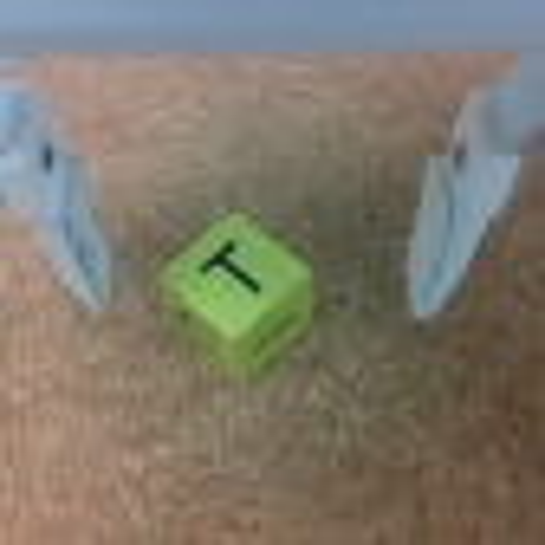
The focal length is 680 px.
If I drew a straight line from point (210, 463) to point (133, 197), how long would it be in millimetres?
114 millimetres.
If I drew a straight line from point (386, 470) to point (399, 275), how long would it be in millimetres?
73 millimetres.
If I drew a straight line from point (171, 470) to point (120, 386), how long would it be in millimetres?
35 millimetres.
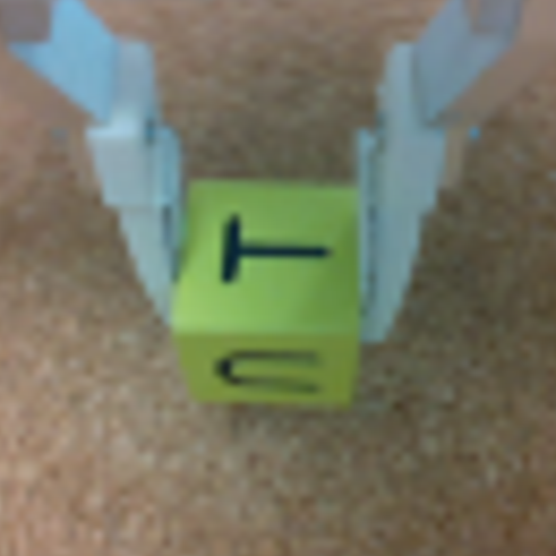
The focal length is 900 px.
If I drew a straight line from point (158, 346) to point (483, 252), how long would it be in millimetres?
98 millimetres.
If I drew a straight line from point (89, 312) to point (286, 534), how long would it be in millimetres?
83 millimetres.
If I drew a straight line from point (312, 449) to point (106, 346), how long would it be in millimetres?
62 millimetres.
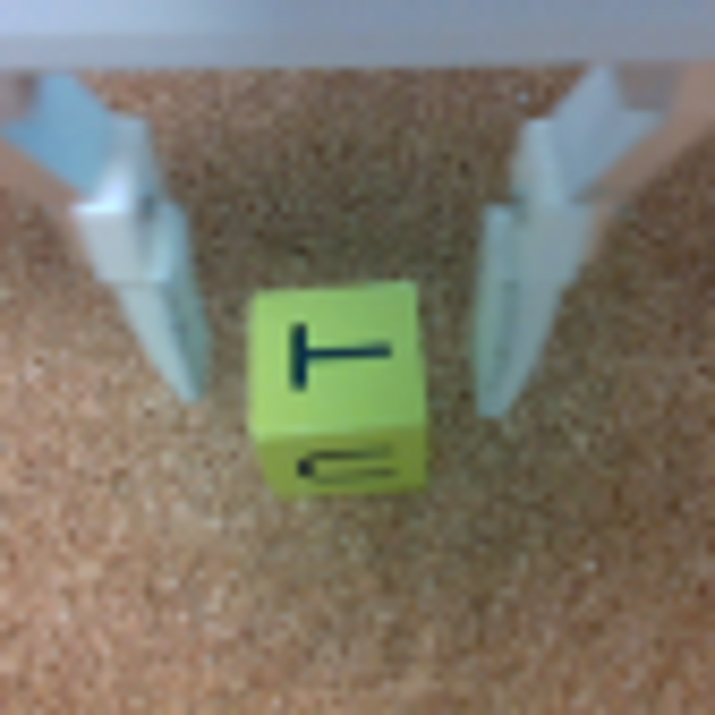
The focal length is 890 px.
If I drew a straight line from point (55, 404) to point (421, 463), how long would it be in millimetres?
94 millimetres.
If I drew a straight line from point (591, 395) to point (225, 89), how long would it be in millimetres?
147 millimetres.
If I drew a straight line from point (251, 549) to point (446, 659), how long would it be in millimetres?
48 millimetres.
